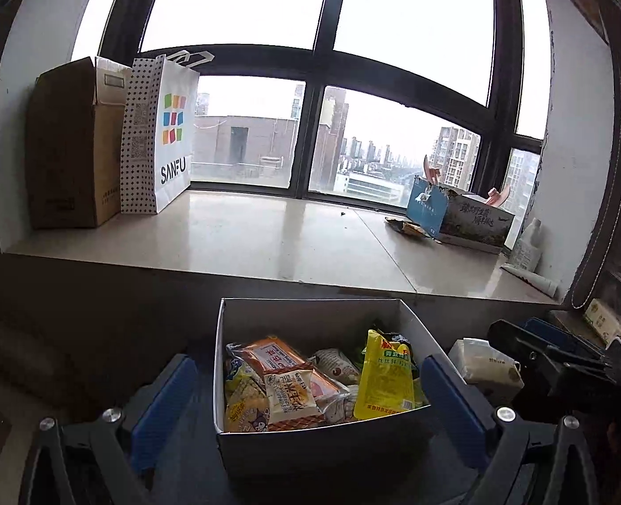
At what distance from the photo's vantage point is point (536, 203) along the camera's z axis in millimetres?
662

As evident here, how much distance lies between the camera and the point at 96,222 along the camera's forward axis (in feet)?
1.557

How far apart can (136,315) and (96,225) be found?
0.261m

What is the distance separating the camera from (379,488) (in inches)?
9.18

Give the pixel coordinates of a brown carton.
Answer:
(72, 144)

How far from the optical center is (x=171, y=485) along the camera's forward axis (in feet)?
0.639

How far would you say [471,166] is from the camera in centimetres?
95.1

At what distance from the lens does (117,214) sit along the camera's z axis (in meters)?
0.565

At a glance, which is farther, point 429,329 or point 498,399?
point 429,329

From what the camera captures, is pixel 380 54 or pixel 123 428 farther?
pixel 380 54

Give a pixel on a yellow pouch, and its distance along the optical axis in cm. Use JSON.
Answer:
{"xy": [384, 381], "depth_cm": 29.5}

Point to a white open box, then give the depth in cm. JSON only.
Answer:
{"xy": [315, 452], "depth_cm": 22.6}

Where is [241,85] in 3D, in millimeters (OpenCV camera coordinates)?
(-226, -563, 765)

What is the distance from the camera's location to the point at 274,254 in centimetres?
49.1

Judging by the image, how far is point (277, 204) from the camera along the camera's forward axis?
796 mm

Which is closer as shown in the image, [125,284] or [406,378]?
[406,378]

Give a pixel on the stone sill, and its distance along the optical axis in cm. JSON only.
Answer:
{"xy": [271, 241], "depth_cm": 54.1}

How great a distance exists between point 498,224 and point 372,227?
0.450 metres

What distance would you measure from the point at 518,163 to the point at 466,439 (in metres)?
1.119

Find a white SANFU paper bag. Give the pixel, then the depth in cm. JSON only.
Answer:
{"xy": [160, 135], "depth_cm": 55.8}

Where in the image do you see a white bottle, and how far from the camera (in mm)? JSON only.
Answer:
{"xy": [528, 246], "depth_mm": 645}

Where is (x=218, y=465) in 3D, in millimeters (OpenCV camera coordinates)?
(-112, 252, 238)

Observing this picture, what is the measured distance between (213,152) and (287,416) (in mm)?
862
